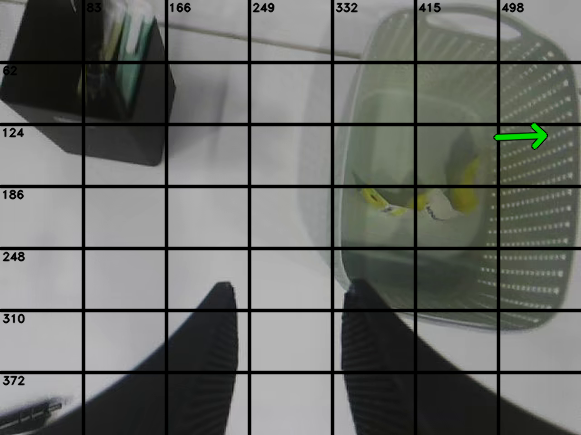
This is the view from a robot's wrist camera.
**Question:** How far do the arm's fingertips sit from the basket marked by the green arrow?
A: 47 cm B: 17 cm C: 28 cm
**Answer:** C: 28 cm

